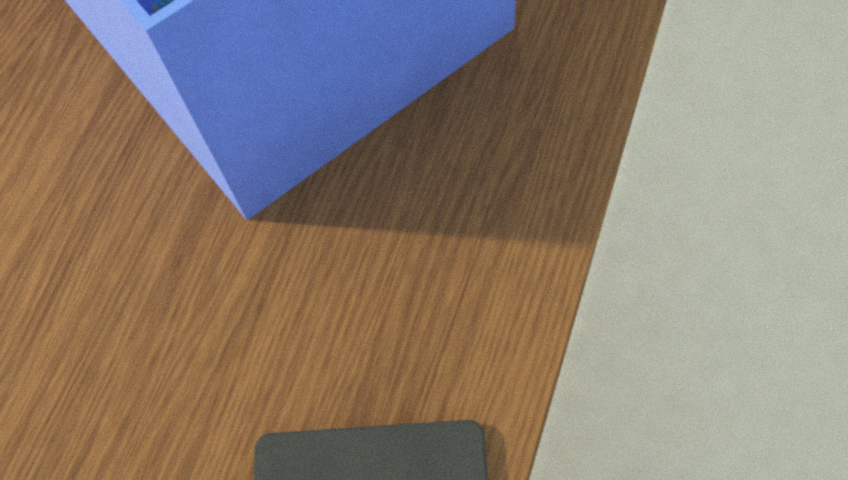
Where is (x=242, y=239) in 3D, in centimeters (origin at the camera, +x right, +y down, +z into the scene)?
(-13.1, 0.0, 65.3)

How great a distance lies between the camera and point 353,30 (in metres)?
0.578

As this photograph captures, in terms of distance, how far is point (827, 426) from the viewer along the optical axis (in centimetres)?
141.6

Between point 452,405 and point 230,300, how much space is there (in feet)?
0.567

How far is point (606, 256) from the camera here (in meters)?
1.558

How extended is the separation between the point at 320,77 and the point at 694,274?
1.093m

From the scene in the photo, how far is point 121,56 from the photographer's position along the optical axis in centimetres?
65.9

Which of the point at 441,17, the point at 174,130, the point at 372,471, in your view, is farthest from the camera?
the point at 174,130

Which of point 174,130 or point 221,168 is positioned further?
point 174,130

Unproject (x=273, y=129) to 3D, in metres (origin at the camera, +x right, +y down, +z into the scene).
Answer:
(-0.100, -0.073, 0.599)

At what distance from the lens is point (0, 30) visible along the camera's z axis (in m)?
0.747

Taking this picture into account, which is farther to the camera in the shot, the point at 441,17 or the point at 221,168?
the point at 441,17

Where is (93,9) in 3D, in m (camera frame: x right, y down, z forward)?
(-0.224, -0.156, 0.611)

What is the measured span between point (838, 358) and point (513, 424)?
1.070 meters

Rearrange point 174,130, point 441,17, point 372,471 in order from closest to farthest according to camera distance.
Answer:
point 372,471
point 441,17
point 174,130

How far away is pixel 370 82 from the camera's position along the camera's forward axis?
636mm

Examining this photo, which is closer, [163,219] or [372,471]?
[372,471]

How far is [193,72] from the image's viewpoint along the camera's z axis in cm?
50.7

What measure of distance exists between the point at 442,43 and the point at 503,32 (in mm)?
72

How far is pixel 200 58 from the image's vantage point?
0.502 m

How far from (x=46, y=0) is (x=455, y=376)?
0.473m

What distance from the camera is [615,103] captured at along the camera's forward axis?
26.93 inches

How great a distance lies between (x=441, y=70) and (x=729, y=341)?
0.976 metres
